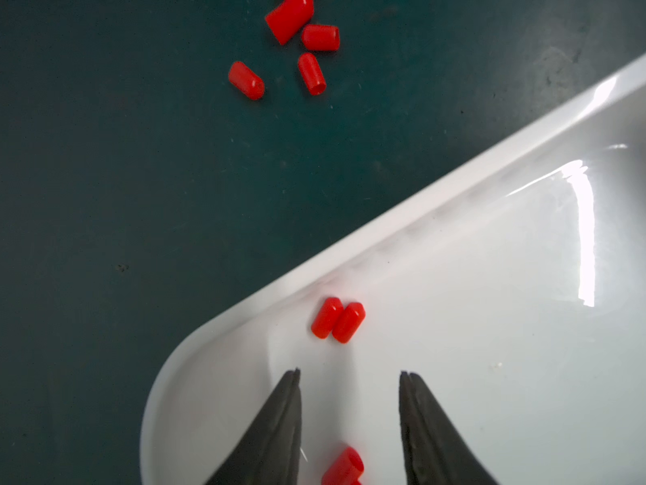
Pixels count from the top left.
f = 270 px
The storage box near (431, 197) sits 2.7 inches from the gripper's fingertips.
